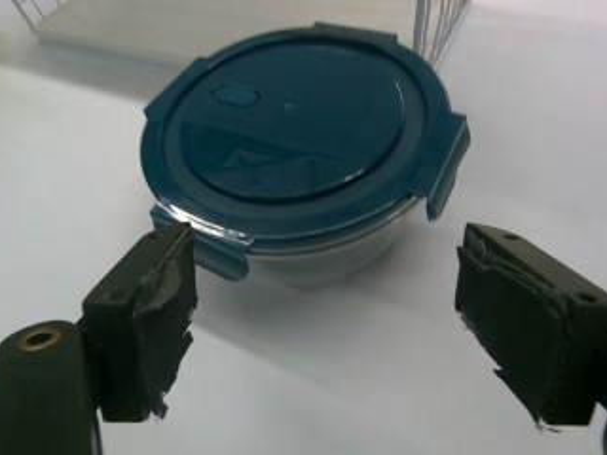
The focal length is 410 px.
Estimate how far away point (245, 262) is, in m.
0.17
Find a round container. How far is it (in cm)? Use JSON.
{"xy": [308, 137], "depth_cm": 19.1}
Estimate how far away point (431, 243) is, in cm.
22.9
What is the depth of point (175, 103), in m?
0.22
